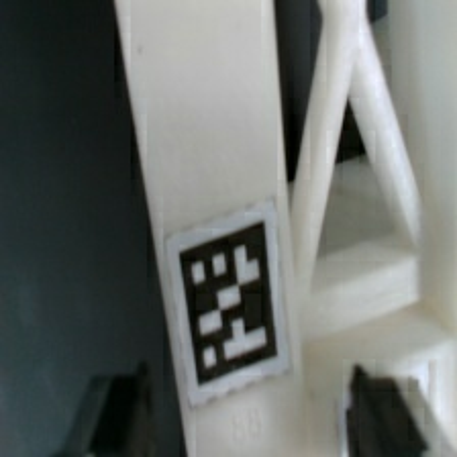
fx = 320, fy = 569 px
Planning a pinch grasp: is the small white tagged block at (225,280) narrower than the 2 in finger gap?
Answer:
yes
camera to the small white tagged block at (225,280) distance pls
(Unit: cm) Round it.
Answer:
8
